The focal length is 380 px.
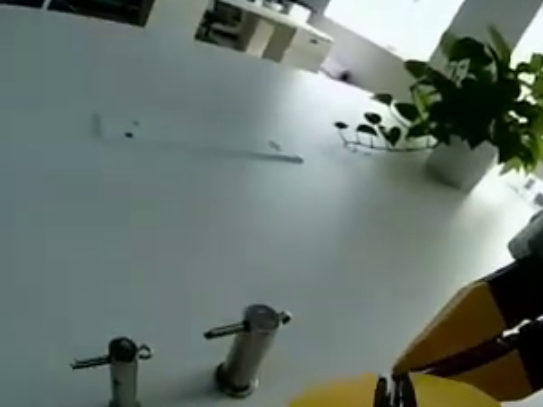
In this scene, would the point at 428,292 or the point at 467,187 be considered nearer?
the point at 428,292

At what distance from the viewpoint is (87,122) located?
415 mm

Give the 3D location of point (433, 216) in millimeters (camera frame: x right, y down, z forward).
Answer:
(262, 21, 583)

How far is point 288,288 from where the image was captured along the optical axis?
318 millimetres

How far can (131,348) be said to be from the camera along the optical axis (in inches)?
5.95

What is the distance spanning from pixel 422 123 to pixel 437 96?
0.088 meters

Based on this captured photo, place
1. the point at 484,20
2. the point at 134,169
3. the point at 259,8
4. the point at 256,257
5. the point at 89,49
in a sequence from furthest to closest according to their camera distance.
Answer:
the point at 259,8 → the point at 484,20 → the point at 89,49 → the point at 134,169 → the point at 256,257

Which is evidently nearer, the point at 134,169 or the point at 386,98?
the point at 134,169

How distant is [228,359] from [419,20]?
353.6 cm

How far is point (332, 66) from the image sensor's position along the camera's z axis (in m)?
3.888

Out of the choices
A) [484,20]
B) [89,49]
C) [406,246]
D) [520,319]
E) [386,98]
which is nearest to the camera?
[520,319]

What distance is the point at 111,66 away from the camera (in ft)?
1.926

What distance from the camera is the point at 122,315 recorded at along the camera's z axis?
23.5 centimetres

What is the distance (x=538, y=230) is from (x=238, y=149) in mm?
426

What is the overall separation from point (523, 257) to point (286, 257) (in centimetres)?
25.2

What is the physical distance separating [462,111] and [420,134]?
100 millimetres

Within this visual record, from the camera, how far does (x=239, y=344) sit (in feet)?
0.651

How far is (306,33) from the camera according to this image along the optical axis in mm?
3158

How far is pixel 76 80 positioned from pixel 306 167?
0.370m

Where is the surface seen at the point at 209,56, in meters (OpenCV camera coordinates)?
(-0.165, -0.342, 0.866)

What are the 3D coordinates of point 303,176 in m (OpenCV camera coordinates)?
(0.042, -0.036, 0.514)

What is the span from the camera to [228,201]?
398mm

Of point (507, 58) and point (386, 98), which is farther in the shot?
point (386, 98)
